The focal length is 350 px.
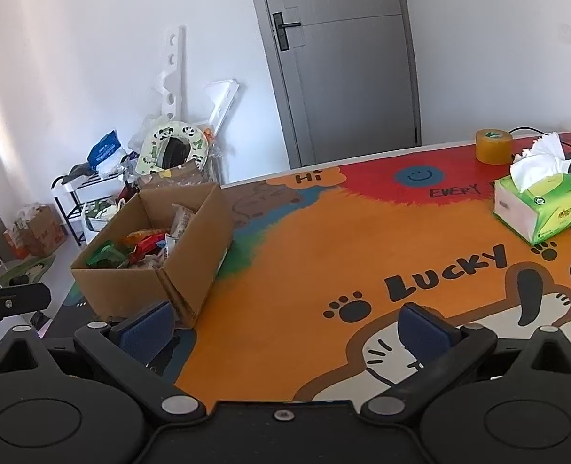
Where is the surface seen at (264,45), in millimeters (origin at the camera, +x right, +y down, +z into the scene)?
(-120, -1051, 1791)

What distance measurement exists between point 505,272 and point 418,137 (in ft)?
6.396

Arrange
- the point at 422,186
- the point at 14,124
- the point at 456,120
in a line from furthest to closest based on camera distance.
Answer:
1. the point at 14,124
2. the point at 456,120
3. the point at 422,186

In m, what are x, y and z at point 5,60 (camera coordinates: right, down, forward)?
(-1.979, -1.186, 1.655)

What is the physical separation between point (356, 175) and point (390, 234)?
213 mm

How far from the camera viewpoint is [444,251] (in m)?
0.429

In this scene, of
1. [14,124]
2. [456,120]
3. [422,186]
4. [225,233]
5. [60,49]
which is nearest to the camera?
[225,233]

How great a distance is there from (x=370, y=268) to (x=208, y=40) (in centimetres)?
182.2

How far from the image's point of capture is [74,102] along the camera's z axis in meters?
1.892

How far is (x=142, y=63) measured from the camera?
1.797 meters

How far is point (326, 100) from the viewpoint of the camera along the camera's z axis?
6.492 ft

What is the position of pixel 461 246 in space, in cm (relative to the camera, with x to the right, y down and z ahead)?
(23.4, 2.1, 42.8)

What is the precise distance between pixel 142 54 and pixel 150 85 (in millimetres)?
200

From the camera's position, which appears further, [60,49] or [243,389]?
[60,49]

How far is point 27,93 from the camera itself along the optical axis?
71.45 inches

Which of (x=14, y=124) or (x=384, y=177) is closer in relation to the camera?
(x=384, y=177)

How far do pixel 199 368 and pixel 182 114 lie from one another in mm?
1907

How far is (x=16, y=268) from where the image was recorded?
2.180m

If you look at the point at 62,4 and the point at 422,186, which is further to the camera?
the point at 62,4

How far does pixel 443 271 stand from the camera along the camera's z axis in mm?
399

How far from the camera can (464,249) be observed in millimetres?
420

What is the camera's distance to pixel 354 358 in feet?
1.078

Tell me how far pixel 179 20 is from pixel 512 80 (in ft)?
5.624
